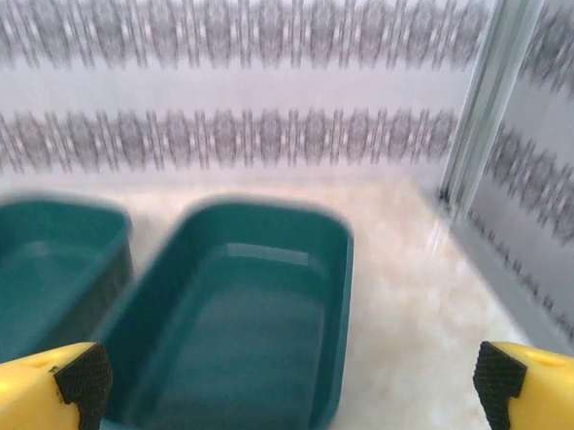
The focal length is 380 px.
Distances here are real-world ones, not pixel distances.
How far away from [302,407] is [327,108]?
1.181 ft

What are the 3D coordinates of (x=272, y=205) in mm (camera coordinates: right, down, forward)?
(-15, -10, 392)

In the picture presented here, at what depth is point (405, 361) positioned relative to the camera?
0.32 m

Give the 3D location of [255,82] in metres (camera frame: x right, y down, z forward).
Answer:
(-0.038, -0.163, 0.470)

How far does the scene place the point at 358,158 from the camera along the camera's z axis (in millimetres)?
547

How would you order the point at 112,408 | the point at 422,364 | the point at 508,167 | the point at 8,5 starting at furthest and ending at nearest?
the point at 508,167, the point at 8,5, the point at 422,364, the point at 112,408

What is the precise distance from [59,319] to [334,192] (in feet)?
1.21

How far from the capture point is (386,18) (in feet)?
1.46

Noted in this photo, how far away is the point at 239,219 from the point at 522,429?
34.1cm

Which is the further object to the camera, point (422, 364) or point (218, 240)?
point (218, 240)

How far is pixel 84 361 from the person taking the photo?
8.2 cm

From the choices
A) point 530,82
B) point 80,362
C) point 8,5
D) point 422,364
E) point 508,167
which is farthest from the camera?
point 508,167

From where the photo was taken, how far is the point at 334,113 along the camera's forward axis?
50.4 centimetres

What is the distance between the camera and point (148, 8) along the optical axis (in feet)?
1.35

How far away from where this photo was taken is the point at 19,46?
0.42 m

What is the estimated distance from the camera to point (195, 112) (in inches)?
19.03

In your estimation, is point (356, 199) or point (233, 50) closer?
point (233, 50)

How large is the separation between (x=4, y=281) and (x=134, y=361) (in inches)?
7.42

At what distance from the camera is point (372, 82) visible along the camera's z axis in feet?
1.59

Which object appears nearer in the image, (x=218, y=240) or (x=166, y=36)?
(x=218, y=240)

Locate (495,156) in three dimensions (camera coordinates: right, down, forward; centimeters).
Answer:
(27.9, -7.8, 50.4)

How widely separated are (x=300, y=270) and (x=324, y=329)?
79mm

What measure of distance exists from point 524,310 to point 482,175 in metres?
0.21
